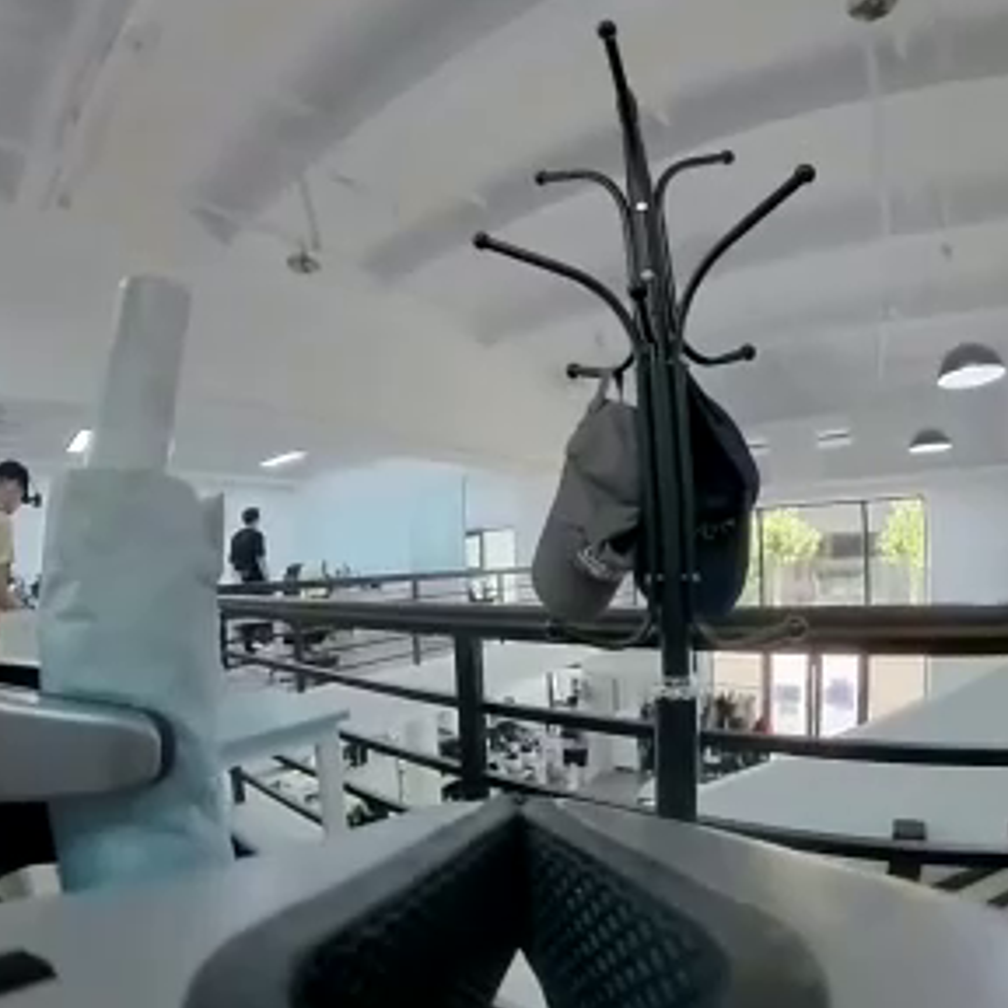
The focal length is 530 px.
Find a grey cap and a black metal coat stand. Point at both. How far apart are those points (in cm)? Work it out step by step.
Grey cap: at (586, 551), depth ≈ 60.6 cm
Black metal coat stand: at (656, 316), depth ≈ 56.4 cm
Difference in the image plane ≈ 27.9 cm
Depth difference = 60.6 − 56.4 = 4.2 cm
Total distance = √(difference in the image plane² + depth difference²) = √(27.9² + 4.2²) = 28.2 cm
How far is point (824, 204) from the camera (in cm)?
330.0
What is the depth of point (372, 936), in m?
0.066
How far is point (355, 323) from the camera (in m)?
4.901
